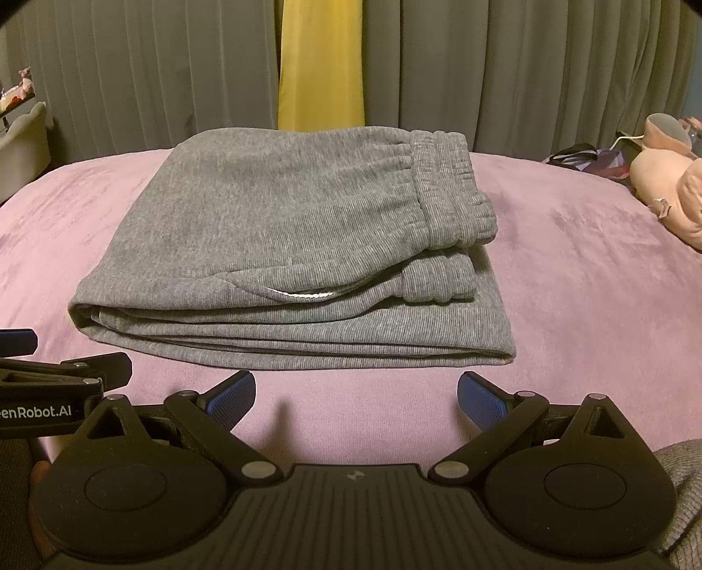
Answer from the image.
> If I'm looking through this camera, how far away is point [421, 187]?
25.6 cm.
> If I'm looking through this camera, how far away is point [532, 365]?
22.7 cm.
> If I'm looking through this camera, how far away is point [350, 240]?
23.4 cm.
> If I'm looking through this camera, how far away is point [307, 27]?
77.3 cm.
